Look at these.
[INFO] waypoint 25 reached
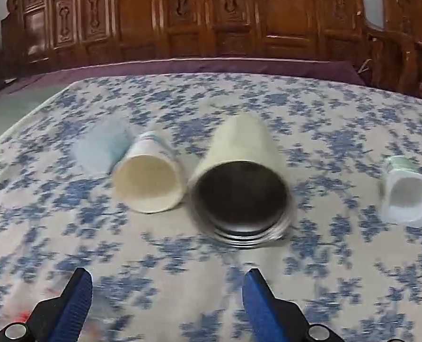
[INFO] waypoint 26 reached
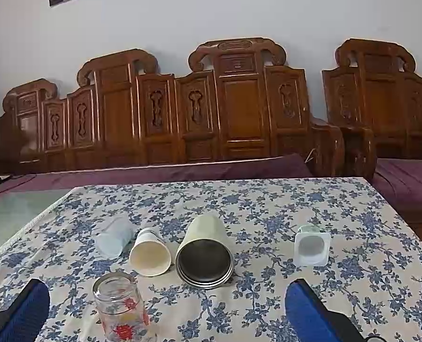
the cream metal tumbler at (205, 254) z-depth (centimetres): 45.5
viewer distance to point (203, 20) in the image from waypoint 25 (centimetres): 121.1
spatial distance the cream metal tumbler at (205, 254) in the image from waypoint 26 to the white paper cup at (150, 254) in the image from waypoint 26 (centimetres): 10.0
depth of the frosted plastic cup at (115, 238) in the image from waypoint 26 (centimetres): 53.7
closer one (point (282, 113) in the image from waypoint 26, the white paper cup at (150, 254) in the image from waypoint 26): white paper cup at (150, 254) in the image from waypoint 26
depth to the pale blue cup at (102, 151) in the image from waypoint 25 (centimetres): 35.5
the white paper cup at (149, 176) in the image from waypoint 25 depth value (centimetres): 29.3
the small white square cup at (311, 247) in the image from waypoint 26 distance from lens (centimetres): 47.3
